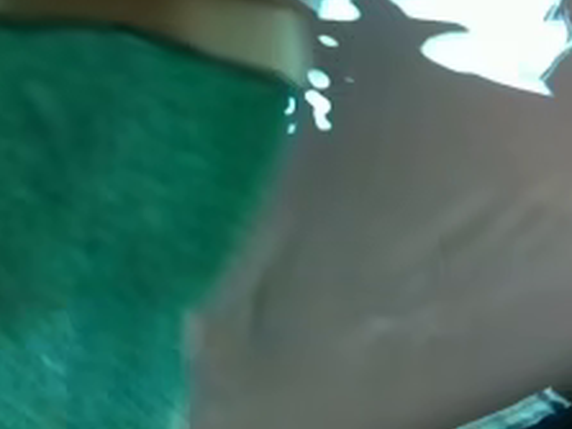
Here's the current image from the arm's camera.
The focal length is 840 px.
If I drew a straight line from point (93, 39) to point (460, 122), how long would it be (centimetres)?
The distance is about 6.4 centimeters.

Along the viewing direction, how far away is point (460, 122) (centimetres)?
Looks like 14.2 centimeters.

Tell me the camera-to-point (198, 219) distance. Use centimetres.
Approximately 12.0 centimeters.

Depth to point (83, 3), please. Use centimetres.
Somewhere near 10.6 centimeters.

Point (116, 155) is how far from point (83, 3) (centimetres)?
approx 2.0 centimeters

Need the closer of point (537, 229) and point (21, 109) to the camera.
It's point (21, 109).

